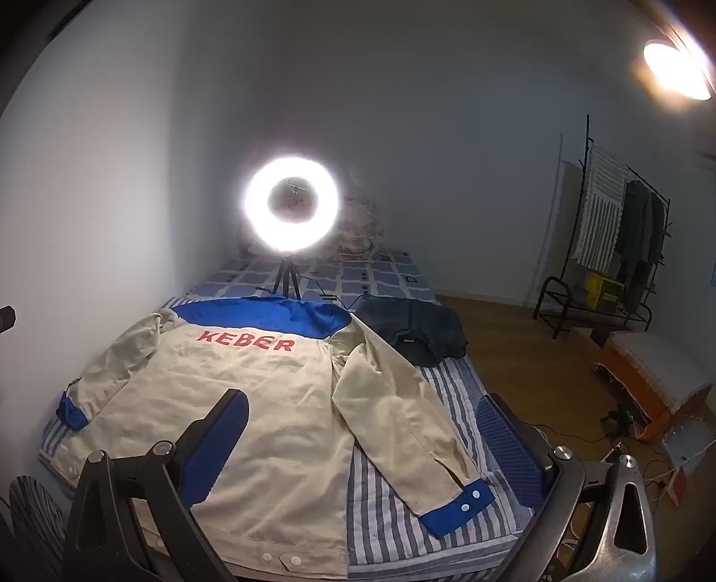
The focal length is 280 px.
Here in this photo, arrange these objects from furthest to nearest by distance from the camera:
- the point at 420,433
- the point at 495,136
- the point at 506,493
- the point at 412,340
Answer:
the point at 495,136, the point at 412,340, the point at 420,433, the point at 506,493

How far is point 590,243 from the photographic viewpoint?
1.541m

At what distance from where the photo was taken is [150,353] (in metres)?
0.539

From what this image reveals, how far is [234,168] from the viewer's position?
1.194 meters

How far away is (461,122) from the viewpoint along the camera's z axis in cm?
157.3

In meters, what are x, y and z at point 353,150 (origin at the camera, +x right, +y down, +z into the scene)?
(-0.028, -1.065, 1.666)

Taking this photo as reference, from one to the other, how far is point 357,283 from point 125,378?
95.9 cm

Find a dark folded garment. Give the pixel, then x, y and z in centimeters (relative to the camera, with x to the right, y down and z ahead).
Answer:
(416, 331), at (15.9, 6.4, 73.2)

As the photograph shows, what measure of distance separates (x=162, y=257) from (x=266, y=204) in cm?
42.5

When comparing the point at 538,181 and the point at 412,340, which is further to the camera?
the point at 538,181

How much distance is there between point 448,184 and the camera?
1781 mm

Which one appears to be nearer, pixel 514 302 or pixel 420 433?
pixel 420 433

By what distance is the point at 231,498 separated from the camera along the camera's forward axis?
30.3 cm

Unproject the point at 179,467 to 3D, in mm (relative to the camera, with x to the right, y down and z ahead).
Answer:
(-51, 46, 58)

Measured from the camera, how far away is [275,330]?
75.5 centimetres

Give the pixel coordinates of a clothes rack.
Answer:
(618,251)

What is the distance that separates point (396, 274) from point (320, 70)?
1545 mm

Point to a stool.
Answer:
(649, 372)

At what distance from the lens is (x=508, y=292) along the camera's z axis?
2165 millimetres

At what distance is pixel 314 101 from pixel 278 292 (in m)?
1.431
